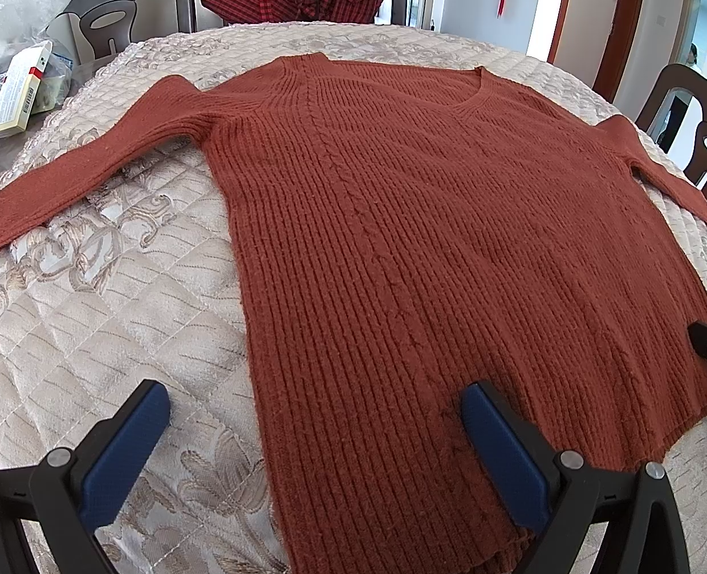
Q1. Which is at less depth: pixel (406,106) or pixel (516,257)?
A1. pixel (516,257)

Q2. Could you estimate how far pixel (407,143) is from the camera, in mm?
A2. 204 mm

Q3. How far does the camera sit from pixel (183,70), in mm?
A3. 306 mm

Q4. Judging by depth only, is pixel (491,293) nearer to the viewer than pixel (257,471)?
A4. no

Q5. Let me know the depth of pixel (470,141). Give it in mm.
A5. 218 mm

